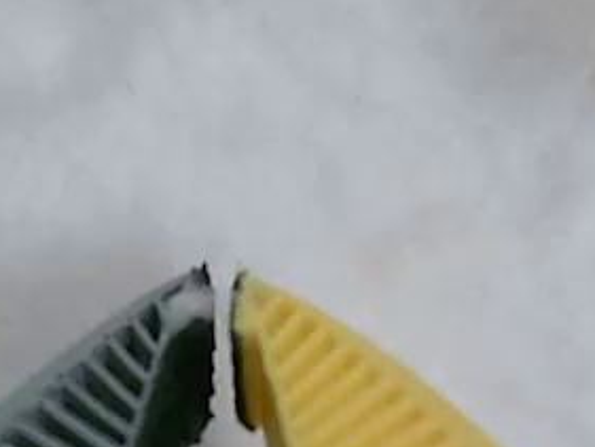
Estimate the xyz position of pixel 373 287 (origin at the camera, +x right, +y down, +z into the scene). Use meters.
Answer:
(0.015, 0.012, 0.193)

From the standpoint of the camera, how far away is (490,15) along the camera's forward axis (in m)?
0.191

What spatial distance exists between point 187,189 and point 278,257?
0.075ft

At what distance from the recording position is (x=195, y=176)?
194 millimetres

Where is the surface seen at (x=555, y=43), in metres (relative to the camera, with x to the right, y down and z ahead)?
(0.051, -0.036, 0.190)

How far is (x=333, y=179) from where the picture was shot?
0.194 meters

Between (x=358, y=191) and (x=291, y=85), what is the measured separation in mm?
25

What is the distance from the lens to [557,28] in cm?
19.0

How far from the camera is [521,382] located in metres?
0.188

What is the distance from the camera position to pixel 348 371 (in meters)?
0.116

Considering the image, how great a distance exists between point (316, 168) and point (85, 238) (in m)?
0.049

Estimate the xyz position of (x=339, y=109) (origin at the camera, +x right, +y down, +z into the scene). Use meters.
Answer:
(0.009, -0.023, 0.193)

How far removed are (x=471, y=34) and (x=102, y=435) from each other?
0.119 meters

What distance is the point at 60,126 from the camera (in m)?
0.197

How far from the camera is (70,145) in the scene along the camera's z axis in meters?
0.196

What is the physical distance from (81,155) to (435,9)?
78mm

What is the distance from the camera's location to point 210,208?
0.194m

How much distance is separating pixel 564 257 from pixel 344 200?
43 mm
